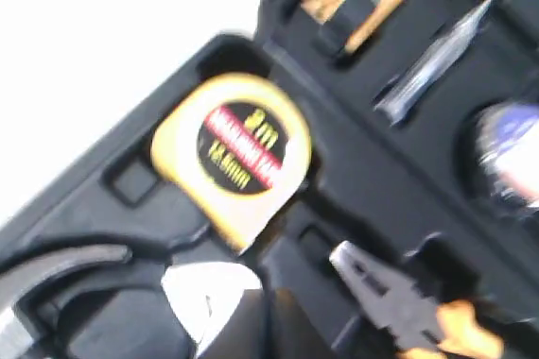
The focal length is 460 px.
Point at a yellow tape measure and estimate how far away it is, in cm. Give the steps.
Position in the image: (233, 145)
Endpoints: (187, 97), (287, 200)
Apparent size = √((287 - 187)² + (200 - 97)²) = 144 px
Actual size ≈ 5.8 cm
Depth = focal length × actual size / apparent size = 460 × 5.8 / 144 = 18.5 cm
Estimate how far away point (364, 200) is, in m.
0.20
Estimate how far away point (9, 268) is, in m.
0.17
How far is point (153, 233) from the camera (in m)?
0.18
